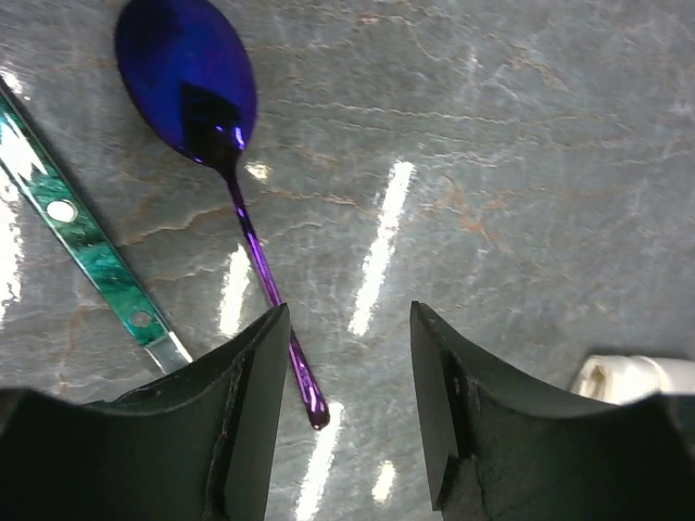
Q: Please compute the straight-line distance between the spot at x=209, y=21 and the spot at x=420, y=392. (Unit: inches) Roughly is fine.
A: roughly 5 inches
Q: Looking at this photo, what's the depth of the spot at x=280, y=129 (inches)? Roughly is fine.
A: Depth: 7 inches.
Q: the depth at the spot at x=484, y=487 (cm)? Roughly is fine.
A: Close to 7 centimeters.
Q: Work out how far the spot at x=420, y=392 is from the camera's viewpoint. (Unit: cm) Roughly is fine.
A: 13 centimeters from the camera.
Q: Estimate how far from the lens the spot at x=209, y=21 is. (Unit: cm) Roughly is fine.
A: Roughly 13 centimeters.
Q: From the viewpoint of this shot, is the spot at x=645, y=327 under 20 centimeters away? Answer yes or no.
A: No
